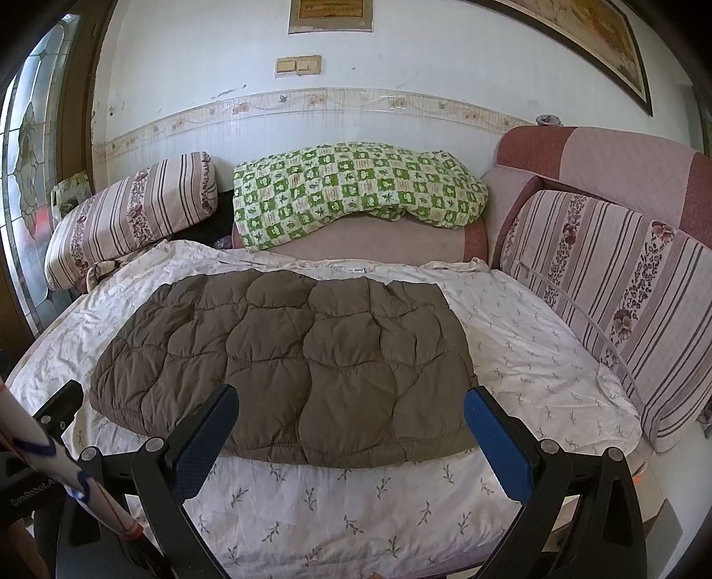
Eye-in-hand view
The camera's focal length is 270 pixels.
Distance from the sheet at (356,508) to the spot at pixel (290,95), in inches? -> 45.6
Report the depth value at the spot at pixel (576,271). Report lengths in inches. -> 18.7
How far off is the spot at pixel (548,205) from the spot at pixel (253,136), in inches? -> 40.4
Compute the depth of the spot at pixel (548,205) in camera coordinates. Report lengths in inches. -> 22.9
